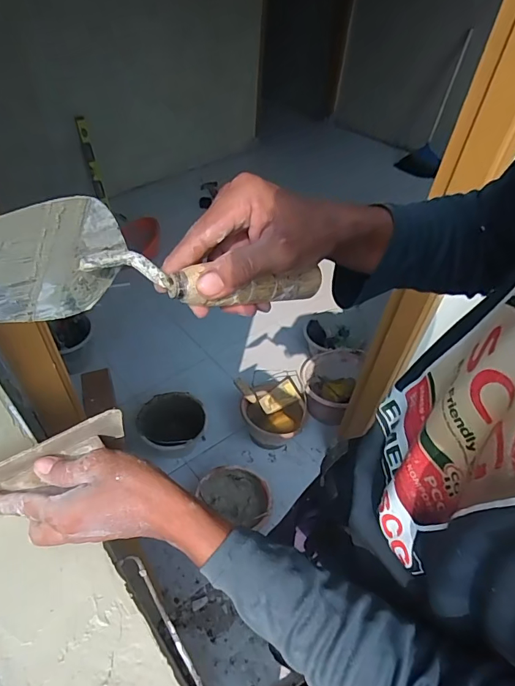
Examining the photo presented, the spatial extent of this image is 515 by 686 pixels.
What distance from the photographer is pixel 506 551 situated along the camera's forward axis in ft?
0.726

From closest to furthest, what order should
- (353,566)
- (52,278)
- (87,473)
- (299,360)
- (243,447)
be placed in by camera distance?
(52,278)
(87,473)
(353,566)
(243,447)
(299,360)

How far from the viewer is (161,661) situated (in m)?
0.296

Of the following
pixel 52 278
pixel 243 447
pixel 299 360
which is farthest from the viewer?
pixel 299 360

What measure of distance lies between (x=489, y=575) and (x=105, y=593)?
0.283 metres

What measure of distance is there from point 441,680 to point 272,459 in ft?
4.450

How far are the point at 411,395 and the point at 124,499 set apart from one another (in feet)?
0.864

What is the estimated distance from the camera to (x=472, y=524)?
0.790ft

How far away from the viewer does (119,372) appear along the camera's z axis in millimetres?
1903

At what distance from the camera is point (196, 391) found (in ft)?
6.257

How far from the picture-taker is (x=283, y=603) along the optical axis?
0.284m

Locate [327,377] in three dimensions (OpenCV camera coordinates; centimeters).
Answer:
(27.6, 15.6, 178.4)

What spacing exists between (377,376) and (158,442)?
749mm

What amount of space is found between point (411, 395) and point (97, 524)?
0.289m

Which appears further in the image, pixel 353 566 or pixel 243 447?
pixel 243 447

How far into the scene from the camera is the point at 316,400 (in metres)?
1.605

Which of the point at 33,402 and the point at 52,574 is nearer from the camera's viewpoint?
the point at 52,574

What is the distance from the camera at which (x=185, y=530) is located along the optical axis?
29.9 centimetres

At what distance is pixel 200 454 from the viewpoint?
1.588m

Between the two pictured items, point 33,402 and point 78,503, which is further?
point 33,402

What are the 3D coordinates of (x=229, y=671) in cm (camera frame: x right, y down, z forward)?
(-7.9, 92.7, 108.2)

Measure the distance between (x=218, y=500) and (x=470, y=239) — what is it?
3.789 ft

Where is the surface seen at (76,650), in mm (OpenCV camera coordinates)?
(-143, 245, 292)
